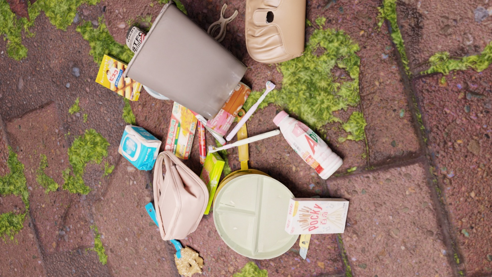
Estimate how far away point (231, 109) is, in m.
0.887
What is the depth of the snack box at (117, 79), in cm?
103.4
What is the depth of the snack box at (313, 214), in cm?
86.0
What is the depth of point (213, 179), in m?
0.944
